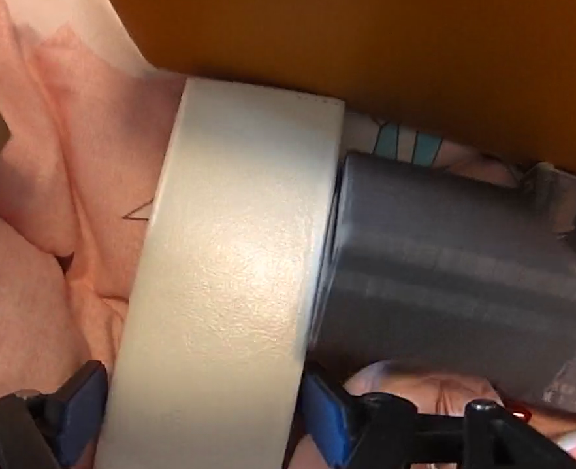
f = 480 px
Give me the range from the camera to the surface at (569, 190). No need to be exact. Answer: 17 centimetres or so.
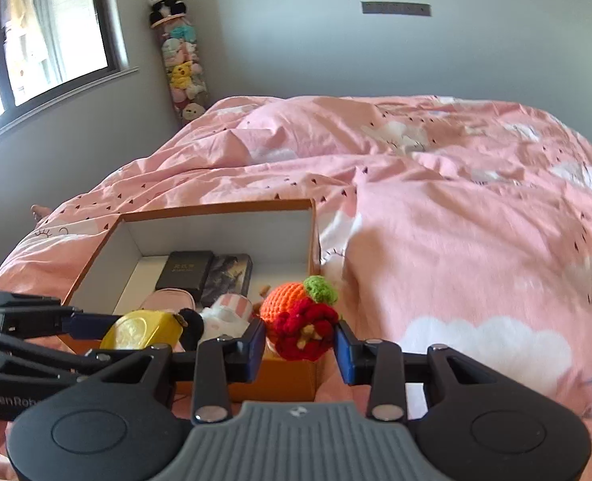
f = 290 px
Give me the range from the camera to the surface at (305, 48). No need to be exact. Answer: 173 centimetres or so.
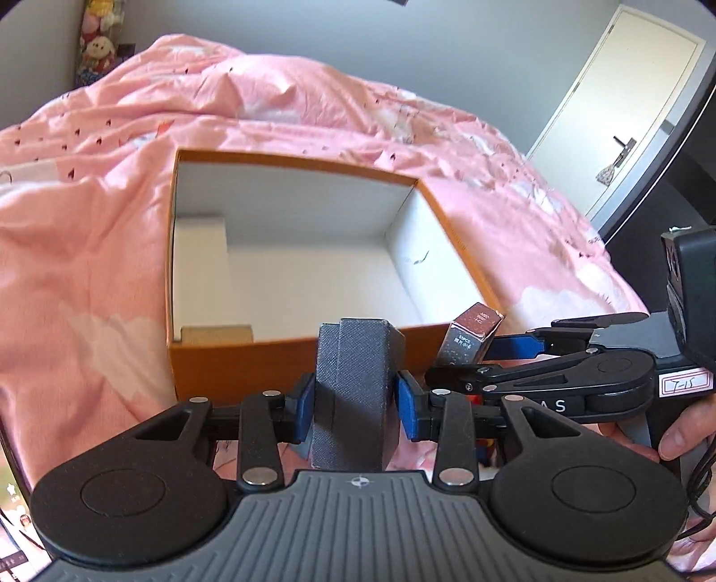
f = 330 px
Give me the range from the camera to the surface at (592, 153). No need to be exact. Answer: 177 centimetres or so.
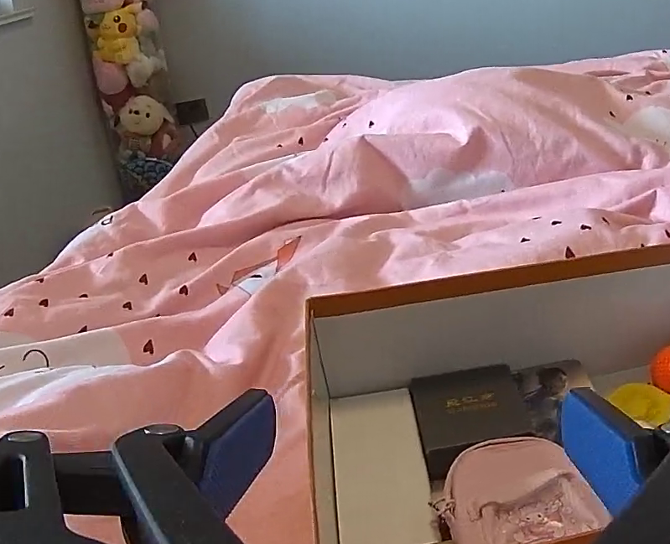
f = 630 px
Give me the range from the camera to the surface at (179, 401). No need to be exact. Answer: 46 centimetres or so.
